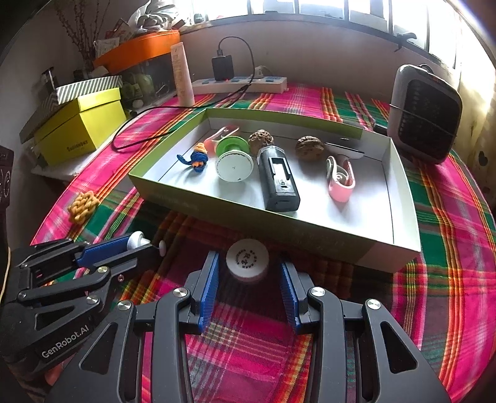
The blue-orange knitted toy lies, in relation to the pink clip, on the left side of it in the image.
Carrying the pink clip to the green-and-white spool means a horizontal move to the left in the frame.
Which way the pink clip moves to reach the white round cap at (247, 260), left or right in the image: left.
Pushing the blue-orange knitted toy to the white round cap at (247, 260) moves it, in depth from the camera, closer
